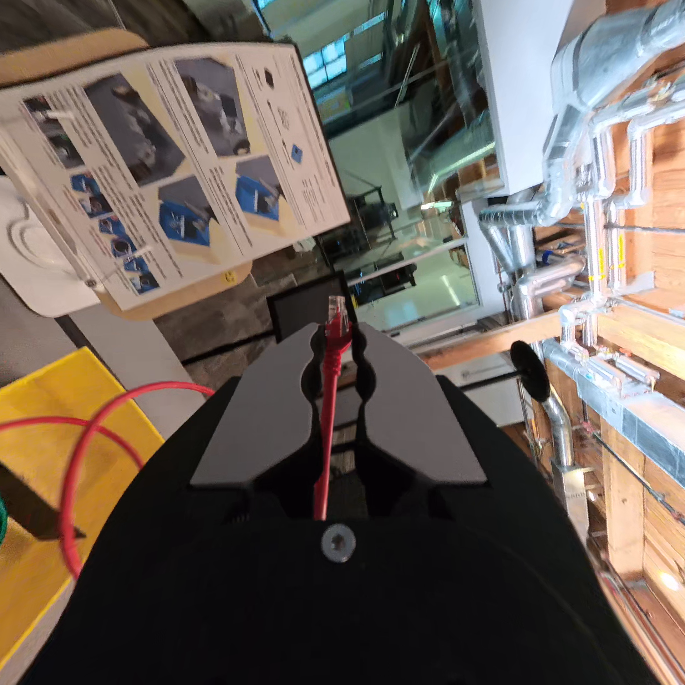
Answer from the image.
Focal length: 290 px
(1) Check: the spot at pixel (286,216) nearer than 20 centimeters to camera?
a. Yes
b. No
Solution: b.
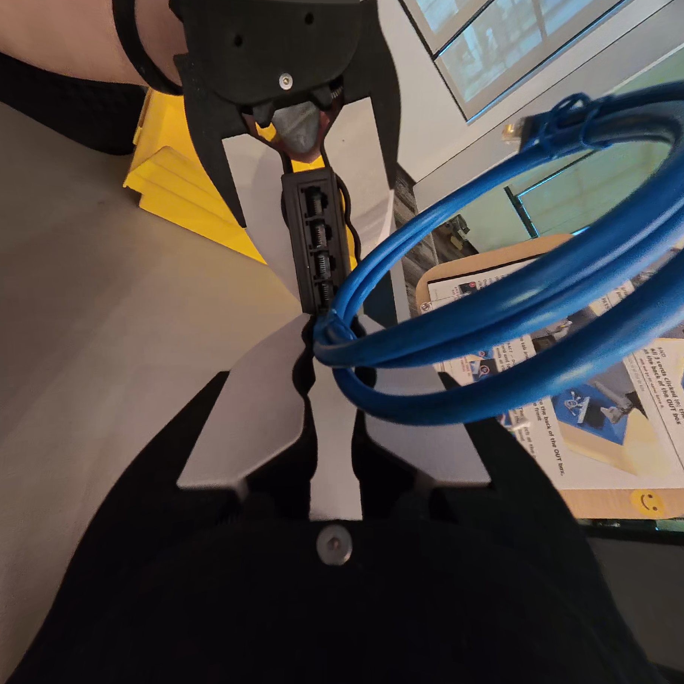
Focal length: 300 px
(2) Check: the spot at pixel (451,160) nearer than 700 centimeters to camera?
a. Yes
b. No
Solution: a.
